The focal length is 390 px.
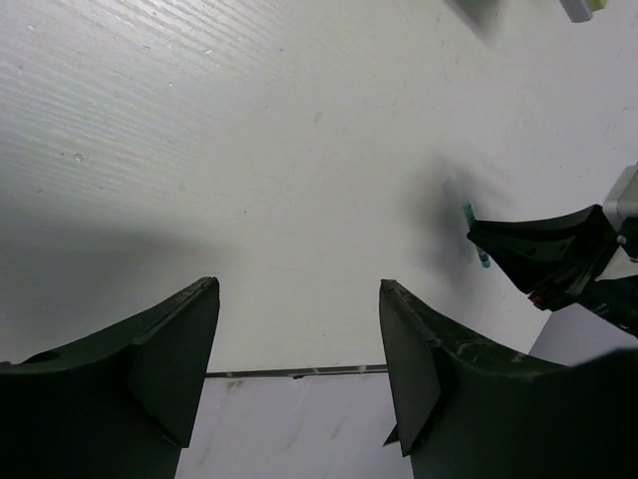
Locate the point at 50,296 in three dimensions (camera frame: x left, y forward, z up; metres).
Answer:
(0.141, 0.210, -0.029)

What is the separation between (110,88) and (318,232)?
16.7 cm

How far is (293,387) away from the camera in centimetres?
35.4

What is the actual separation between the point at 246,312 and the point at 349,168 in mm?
132

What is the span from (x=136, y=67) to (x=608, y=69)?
0.528 meters

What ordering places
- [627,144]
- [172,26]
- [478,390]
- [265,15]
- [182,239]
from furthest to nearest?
[627,144] → [182,239] → [265,15] → [172,26] → [478,390]

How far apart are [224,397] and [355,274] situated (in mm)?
148

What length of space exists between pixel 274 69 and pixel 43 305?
0.185 meters

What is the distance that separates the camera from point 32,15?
0.162m

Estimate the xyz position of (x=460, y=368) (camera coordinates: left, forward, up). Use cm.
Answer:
(-2.6, 6.8, -2.2)

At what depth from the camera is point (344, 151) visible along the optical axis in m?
0.284

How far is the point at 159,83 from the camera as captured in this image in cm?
19.8

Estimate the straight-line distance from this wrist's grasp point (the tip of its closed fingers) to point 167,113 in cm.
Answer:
12.5

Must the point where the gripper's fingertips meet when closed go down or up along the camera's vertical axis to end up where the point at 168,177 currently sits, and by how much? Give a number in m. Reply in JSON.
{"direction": "up", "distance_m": 0.054}

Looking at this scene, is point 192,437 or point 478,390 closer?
point 478,390

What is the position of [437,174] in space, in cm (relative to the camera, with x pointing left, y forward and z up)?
(-11.4, 35.4, 6.3)

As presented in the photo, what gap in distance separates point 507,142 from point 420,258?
0.497 feet

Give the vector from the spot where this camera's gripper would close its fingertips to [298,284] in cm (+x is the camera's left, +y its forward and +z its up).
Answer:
(0.5, 16.2, -1.6)

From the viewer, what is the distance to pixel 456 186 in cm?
37.9

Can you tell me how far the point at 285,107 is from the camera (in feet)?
0.799

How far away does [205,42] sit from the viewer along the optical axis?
20.3 cm

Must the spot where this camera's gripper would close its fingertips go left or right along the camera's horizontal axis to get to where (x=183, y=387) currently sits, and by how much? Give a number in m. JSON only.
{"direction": "left", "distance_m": 0.031}

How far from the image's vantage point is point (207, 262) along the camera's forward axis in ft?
0.843

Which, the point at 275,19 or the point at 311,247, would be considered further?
the point at 311,247

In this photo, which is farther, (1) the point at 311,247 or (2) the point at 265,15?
(1) the point at 311,247

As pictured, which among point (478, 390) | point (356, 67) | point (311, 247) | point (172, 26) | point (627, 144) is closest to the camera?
point (478, 390)

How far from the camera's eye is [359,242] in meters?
0.332
